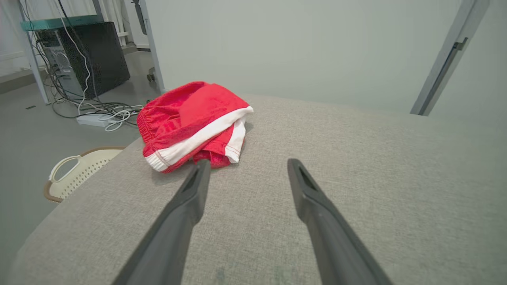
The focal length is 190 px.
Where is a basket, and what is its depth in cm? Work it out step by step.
Position in the image: (79, 170)
Edge pixels: (44, 195), (101, 147)
Apparent span = sqrt((101 - 44)^2 + (195 - 147)^2) = 75 px
Physical span ≈ 22.7 cm
Depth = focal length * physical span / apparent span = 190 * 22.7 / 75 = 57.5 cm
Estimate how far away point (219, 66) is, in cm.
72.4
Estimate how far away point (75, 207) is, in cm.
21.6
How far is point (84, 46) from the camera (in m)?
1.226
